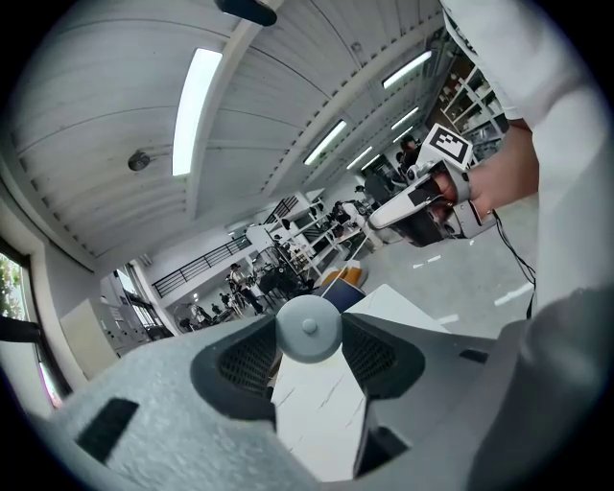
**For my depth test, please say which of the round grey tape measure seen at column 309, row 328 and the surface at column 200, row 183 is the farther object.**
surface at column 200, row 183

